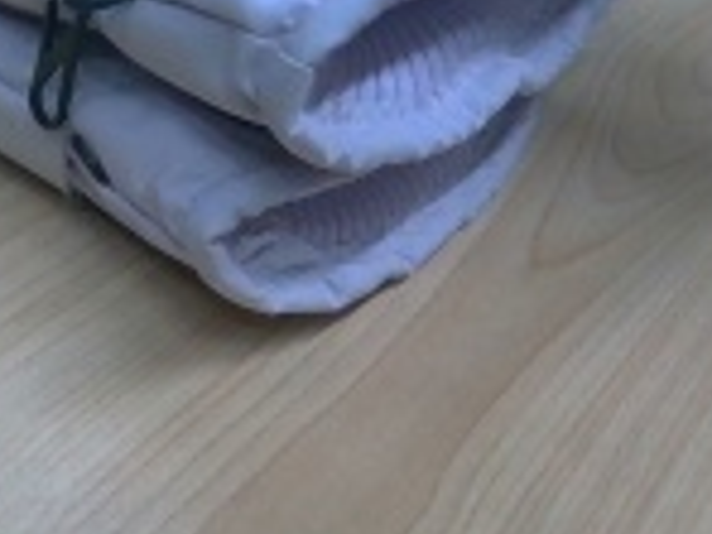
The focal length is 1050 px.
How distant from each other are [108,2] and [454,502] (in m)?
0.099

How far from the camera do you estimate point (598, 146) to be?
252 millimetres

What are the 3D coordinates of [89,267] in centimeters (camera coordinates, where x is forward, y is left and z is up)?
(18.3, 4.8, 0.0)

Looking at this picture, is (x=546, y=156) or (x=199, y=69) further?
(x=546, y=156)

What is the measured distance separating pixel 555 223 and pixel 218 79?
88 mm

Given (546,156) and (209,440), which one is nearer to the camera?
(209,440)

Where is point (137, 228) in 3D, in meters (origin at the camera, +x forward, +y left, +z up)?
(0.178, 0.038, 0.007)

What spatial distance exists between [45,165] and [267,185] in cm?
4.8

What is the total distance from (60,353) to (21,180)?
49 mm

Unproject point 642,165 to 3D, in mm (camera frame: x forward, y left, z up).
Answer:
(248, -62, 22)

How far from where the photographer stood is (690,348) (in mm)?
201

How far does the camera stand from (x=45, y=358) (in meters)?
0.163

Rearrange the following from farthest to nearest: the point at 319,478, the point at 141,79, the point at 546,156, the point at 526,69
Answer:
the point at 546,156
the point at 526,69
the point at 141,79
the point at 319,478

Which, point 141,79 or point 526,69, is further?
point 526,69

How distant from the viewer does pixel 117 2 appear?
0.569ft

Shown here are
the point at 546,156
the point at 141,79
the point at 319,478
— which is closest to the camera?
the point at 319,478

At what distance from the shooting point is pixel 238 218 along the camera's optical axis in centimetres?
16.7

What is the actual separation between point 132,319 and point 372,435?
4.5cm

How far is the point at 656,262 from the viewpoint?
0.724ft

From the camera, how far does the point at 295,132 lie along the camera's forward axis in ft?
0.534

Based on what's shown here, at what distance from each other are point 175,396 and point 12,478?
30 millimetres

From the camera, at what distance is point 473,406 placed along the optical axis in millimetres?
177

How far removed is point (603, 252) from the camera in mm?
220
